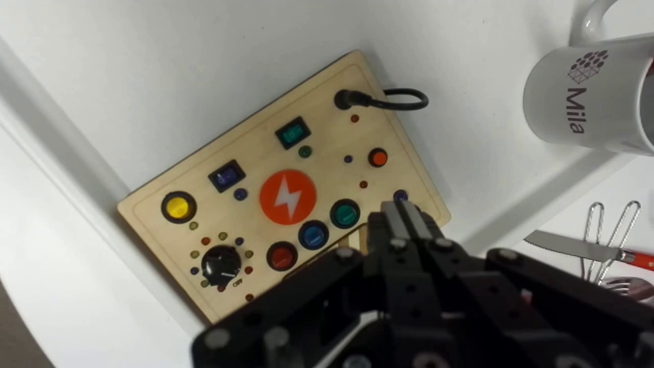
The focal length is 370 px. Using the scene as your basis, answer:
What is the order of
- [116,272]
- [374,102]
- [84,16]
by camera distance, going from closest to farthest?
[374,102], [84,16], [116,272]

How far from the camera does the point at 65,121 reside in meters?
0.257

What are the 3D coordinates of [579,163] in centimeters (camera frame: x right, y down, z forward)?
(22.0, -1.9, 32.7)

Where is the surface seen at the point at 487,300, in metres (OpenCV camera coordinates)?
(0.041, 0.029, 0.095)

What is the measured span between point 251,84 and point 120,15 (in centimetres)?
9.4

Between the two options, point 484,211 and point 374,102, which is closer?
point 374,102

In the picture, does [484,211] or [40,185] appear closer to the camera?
[40,185]

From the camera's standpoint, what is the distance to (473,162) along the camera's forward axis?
1.040ft

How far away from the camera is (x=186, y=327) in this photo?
0.279m

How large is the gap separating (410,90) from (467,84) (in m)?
0.070

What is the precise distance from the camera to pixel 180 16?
0.837 feet

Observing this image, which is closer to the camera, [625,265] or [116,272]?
[116,272]

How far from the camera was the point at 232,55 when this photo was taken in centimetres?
26.6

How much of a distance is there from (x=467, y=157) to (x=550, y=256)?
134mm

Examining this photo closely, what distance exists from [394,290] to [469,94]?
25.0 cm

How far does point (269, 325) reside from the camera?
8.8 centimetres

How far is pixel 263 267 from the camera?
0.269 m

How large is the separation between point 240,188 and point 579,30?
29.1 centimetres

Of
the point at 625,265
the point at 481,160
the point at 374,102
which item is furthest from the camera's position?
the point at 625,265

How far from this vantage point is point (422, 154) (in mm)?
307

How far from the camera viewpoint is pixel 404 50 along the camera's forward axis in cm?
28.7

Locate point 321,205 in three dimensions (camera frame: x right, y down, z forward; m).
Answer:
(-0.004, 0.015, 0.268)

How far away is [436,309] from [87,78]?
269 millimetres
